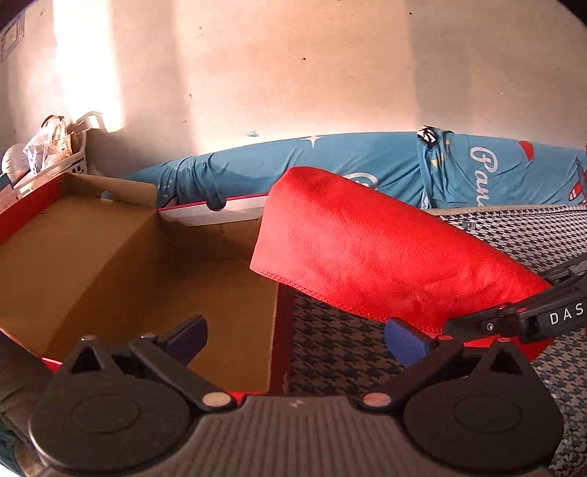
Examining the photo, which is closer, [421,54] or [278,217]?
[278,217]

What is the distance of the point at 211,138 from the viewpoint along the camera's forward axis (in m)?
0.566

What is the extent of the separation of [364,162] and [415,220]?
385 mm

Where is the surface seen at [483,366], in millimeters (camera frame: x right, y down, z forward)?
(59, 35, 67)

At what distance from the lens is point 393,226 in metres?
0.174

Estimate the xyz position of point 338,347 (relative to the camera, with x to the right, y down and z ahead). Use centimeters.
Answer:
(5.2, 11.1, 32.3)

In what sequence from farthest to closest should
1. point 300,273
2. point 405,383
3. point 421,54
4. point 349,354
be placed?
point 421,54 > point 349,354 > point 300,273 > point 405,383

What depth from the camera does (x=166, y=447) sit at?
4.1 cm

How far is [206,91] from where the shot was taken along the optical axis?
506mm

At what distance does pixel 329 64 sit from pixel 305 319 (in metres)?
0.513

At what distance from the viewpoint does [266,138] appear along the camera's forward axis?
0.570 m

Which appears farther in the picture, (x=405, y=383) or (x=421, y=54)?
(x=421, y=54)

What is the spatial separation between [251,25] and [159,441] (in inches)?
25.93

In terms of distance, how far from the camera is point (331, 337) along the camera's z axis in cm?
33.9

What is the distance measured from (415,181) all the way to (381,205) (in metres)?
0.404

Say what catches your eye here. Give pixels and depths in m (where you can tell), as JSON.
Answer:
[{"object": "folded red shopping bag", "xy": [385, 253], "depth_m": 0.172}, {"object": "white basket", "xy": [55, 161]}, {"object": "open red cardboard box", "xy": [121, 253]}]

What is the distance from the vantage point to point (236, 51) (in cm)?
45.8

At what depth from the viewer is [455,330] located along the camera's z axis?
0.159 m
